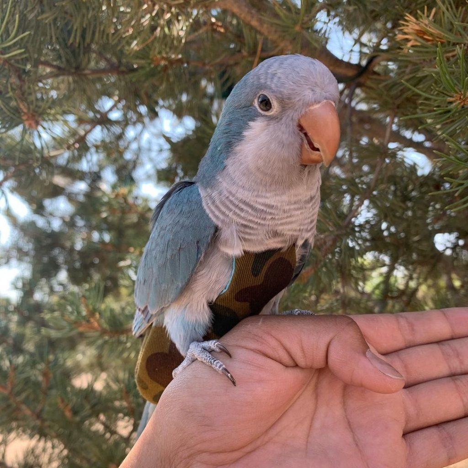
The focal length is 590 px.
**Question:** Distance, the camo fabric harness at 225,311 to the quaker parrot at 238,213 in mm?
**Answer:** 43

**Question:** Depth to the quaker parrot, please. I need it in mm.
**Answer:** 233

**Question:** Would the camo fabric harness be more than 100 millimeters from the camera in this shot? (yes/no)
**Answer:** Yes

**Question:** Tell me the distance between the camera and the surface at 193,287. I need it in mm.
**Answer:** 247

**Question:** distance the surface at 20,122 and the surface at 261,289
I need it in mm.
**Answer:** 130

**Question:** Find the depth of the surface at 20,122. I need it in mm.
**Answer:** 261

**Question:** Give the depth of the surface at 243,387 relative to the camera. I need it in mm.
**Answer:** 231

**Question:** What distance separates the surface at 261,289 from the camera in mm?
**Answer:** 241

